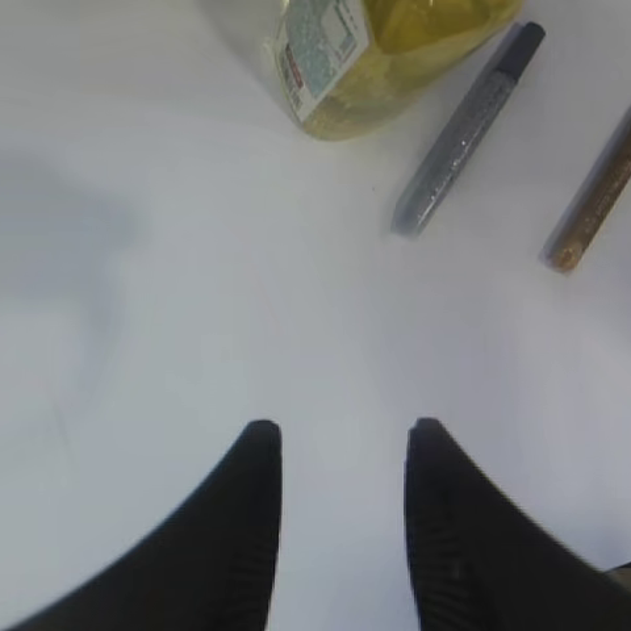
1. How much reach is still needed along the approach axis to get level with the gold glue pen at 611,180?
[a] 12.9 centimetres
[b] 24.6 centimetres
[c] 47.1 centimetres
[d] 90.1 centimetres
b
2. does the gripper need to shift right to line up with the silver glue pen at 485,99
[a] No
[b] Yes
b
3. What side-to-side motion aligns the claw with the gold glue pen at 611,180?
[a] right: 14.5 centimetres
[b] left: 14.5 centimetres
a
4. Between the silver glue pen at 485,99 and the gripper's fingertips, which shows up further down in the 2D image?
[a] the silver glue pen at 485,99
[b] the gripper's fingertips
b
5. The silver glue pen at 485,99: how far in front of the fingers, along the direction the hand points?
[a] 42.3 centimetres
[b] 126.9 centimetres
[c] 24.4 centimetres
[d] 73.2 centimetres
c
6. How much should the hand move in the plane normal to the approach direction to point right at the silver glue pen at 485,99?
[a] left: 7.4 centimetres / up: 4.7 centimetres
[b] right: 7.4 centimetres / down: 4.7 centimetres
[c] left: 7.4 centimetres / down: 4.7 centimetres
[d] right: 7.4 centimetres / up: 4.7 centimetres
d
